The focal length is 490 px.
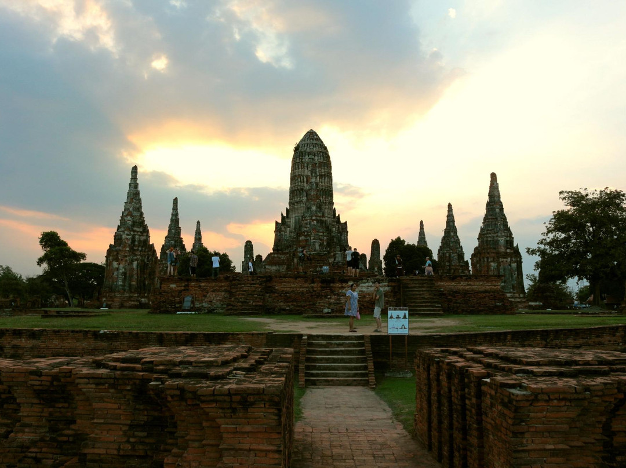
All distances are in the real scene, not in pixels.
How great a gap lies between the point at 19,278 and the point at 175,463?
62.7 meters

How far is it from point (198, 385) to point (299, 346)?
705 cm

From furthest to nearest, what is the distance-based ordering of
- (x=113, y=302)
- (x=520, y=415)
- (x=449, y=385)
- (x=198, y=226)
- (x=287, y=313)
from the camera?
(x=198, y=226)
(x=113, y=302)
(x=287, y=313)
(x=449, y=385)
(x=520, y=415)

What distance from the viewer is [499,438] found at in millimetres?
3953

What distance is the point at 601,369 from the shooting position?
4.45 m

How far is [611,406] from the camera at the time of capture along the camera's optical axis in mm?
4055

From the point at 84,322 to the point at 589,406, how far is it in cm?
1312

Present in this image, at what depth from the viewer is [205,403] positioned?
3.91m

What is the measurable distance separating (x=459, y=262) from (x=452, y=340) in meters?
33.4

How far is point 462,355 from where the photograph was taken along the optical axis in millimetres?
5832

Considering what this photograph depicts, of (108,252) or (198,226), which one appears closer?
(108,252)

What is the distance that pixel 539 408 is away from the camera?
12.2 feet

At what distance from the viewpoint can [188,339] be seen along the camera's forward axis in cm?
1087

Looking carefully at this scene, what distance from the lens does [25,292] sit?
1870 inches

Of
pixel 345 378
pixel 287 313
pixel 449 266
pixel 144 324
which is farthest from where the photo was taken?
pixel 449 266

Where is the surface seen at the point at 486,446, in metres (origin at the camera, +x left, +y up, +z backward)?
(-1.52, -1.86, -4.30)

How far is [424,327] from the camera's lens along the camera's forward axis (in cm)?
1342

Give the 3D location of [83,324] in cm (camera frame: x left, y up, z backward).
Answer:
(622, -245, -1335)

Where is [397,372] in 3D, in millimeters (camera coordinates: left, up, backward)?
(-1826, -3005, -10648)

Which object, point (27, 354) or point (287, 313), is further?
point (287, 313)

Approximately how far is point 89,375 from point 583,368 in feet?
15.0

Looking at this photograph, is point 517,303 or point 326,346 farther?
point 517,303

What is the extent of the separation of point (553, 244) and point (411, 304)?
61.8 ft
